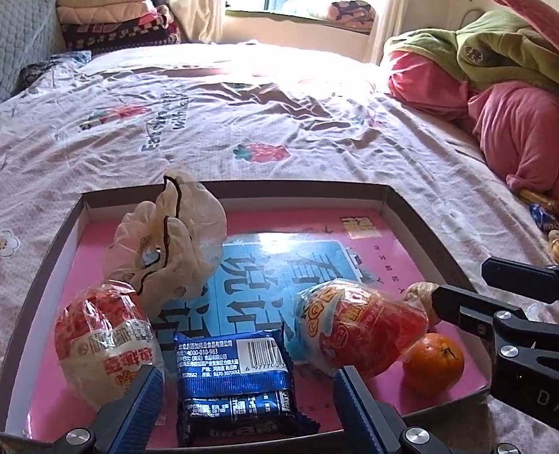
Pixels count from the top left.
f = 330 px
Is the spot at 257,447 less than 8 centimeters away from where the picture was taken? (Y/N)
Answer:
N
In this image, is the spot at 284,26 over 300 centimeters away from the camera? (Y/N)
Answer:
N
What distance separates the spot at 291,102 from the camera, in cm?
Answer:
Maybe 59.9 centimeters.
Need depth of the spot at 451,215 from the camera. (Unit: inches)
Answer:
Its depth is about 14.5 inches.
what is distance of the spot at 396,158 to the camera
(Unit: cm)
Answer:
About 46.7 centimeters from the camera.
